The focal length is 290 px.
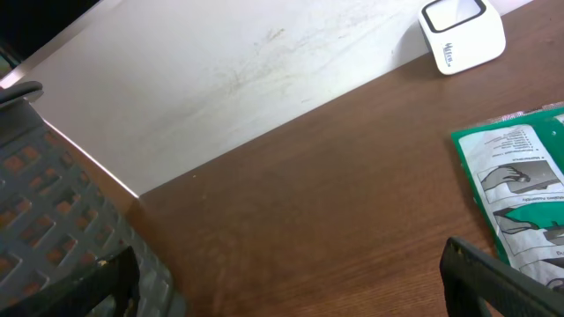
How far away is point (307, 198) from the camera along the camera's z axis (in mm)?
393

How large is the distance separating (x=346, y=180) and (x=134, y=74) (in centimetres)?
48.8

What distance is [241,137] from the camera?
65.4 cm

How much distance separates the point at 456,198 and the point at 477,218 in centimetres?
2.9

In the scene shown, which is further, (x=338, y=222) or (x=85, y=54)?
(x=85, y=54)

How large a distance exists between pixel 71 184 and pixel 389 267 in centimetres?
31.5

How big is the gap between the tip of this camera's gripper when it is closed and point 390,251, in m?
0.21

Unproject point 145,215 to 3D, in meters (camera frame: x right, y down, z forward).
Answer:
(-0.307, 0.126, 0.636)

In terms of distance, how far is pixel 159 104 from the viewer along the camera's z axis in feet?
2.03

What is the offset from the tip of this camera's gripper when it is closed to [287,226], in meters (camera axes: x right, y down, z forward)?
(0.007, 0.053, 0.272)

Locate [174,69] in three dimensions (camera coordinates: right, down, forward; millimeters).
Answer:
(-222, -183, 579)

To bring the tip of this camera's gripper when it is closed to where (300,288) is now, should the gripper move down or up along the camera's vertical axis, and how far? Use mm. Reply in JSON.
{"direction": "down", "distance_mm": 96}

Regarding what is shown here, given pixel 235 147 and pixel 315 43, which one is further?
pixel 235 147

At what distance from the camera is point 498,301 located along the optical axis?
0.204 feet

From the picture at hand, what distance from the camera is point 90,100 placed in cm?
62.1

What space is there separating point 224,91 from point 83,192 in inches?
14.45

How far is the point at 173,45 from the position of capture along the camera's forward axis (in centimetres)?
55.7

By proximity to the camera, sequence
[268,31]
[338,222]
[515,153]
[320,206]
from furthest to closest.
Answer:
[268,31], [320,206], [338,222], [515,153]

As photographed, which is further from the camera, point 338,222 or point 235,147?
point 235,147

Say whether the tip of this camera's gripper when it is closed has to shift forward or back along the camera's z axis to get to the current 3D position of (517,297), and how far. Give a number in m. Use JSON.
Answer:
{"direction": "back", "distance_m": 0.036}

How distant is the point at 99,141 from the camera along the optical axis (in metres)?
0.67

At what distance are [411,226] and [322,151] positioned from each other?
0.696 ft

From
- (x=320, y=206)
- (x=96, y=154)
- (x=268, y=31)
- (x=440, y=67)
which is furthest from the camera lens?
(x=96, y=154)

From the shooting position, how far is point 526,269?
0.628ft

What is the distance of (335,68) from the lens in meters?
0.57

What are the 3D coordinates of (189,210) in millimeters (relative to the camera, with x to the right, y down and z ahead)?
(-178, 99, 546)

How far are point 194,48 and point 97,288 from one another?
558mm
